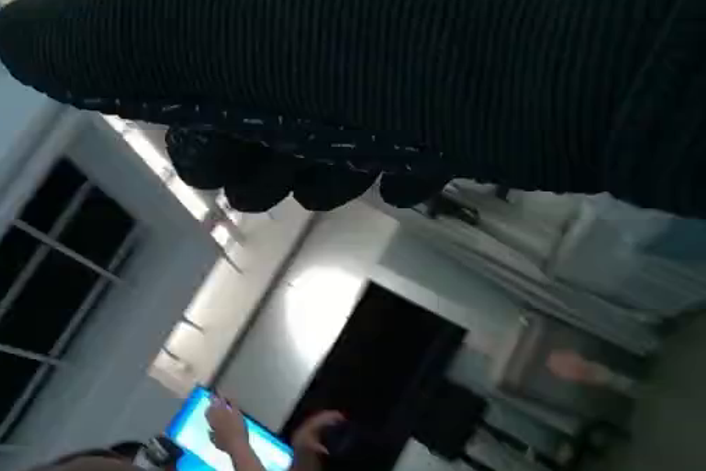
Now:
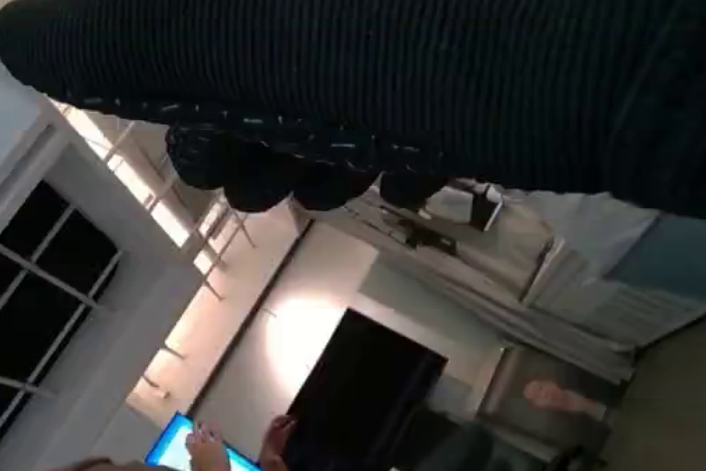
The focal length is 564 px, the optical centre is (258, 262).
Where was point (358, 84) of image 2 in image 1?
on the gripper
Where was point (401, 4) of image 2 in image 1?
on the gripper
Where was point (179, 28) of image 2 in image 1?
on the gripper
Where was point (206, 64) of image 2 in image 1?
on the gripper
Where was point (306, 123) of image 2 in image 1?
on the gripper
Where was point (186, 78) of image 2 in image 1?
on the gripper
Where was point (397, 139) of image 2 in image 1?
on the gripper
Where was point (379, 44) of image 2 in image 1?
on the gripper
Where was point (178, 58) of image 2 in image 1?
on the gripper
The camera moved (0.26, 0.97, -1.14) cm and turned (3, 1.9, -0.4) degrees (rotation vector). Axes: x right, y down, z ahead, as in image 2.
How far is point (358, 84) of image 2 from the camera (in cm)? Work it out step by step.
Match in image 1: it moves with the camera, so can't triangulate
Depth ≈ 6.2 cm
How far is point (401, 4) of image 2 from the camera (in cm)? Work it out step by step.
Match in image 1: it moves with the camera, so can't triangulate
Depth ≈ 5.8 cm
